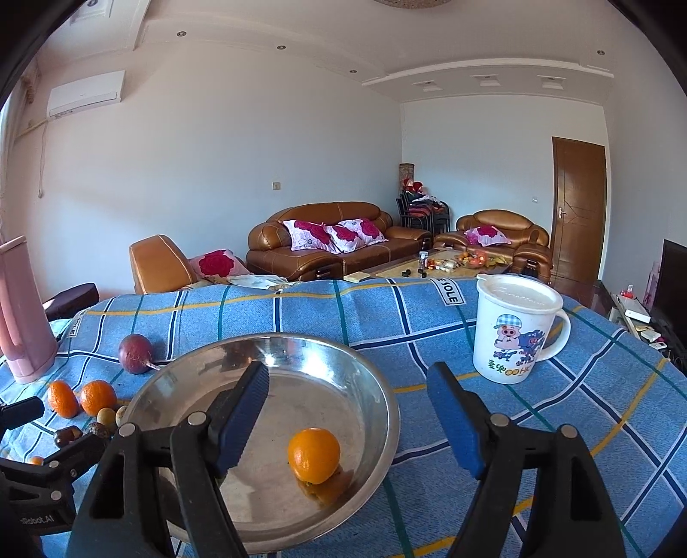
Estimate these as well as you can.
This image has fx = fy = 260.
The surface at x=247, y=272 is at a depth of 1.9 m.
Looking through the camera, the surface at x=333, y=191 is about 3.2 m away.
A string stretched from the surface at x=333, y=191 to the surface at x=154, y=402 would measure 3.4 m.
Measured from the camera, the farther of the surface at x=154, y=402 and the surface at x=258, y=181 is the surface at x=258, y=181.
